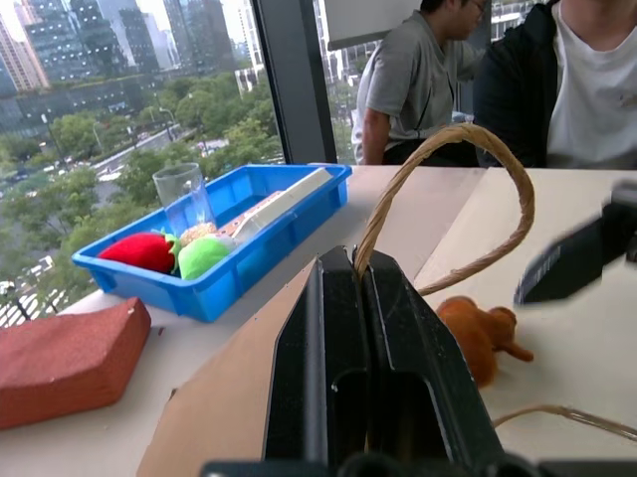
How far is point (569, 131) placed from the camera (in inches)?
32.53

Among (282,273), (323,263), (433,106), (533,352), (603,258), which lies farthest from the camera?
(433,106)

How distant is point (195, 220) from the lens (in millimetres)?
518

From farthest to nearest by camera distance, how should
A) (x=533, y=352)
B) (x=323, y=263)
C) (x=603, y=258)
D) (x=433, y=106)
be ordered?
1. (x=433, y=106)
2. (x=533, y=352)
3. (x=603, y=258)
4. (x=323, y=263)

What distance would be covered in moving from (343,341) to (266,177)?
2.076 feet

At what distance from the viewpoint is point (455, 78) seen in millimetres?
1227

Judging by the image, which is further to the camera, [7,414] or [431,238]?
[431,238]

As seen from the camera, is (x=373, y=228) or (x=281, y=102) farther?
(x=281, y=102)

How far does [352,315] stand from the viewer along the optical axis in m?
0.068

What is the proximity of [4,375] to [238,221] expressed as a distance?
0.965 ft

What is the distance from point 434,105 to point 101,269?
106.6 centimetres

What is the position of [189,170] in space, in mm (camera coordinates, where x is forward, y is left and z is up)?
(528, 176, 95)

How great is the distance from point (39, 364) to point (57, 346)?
22mm

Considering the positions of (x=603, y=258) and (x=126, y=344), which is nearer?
(x=603, y=258)

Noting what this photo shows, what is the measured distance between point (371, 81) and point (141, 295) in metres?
0.953

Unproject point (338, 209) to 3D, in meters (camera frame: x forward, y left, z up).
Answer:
(0.606, -0.029, 0.048)

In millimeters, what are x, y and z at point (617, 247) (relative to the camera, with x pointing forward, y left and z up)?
(202, -155, -4)

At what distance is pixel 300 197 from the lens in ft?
1.684

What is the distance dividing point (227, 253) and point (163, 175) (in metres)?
0.160

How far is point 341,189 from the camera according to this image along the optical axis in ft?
1.974

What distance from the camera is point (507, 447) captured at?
0.230 meters

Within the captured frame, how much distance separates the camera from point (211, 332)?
400mm

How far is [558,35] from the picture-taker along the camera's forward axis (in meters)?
0.784
